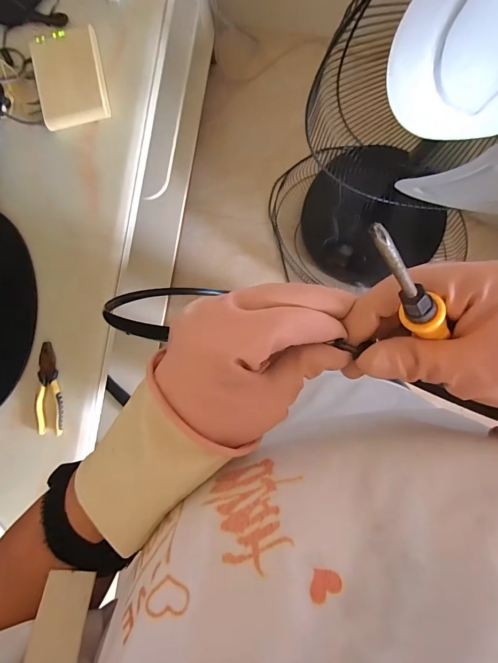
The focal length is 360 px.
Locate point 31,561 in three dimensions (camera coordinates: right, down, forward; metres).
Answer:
(-0.129, 0.137, 0.212)

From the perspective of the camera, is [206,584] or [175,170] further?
[175,170]

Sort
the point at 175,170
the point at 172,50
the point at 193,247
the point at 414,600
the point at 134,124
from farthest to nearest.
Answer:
1. the point at 193,247
2. the point at 175,170
3. the point at 172,50
4. the point at 134,124
5. the point at 414,600

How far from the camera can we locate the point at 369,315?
19.0cm

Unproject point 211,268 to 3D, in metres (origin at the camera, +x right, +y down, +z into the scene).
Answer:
(-0.132, -0.226, 1.271)

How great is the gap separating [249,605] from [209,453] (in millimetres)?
62

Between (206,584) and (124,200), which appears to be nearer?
(206,584)

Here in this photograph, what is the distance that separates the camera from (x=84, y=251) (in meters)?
0.765

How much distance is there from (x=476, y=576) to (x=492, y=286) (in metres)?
0.123

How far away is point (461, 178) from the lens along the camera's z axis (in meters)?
0.468

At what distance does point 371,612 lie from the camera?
13.5 centimetres

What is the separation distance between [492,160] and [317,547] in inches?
18.70

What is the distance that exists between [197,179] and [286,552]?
115.8cm

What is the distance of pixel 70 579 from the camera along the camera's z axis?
0.205m

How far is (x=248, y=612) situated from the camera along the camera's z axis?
136mm

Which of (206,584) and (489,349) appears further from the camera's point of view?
(489,349)

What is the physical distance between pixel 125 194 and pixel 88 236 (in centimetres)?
12.1

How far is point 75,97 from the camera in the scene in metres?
0.708

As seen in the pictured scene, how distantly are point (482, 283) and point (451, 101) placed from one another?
22.0 centimetres

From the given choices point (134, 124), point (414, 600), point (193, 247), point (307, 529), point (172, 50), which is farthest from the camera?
point (193, 247)

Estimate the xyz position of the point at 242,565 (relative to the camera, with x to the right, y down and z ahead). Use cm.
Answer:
(-0.3, 9.7, 14.8)

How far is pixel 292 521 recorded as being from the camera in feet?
0.519

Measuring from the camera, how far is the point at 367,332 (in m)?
0.193
